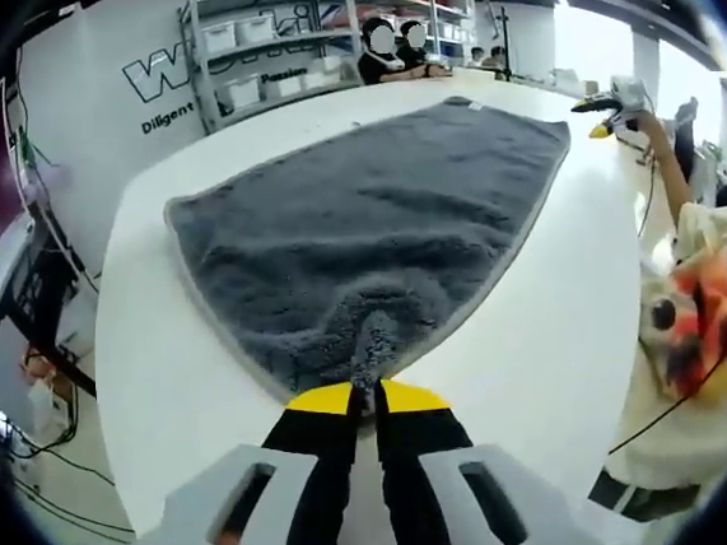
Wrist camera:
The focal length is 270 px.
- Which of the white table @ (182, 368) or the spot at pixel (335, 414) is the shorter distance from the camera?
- Should be the spot at pixel (335, 414).
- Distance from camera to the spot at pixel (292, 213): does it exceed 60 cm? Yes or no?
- no
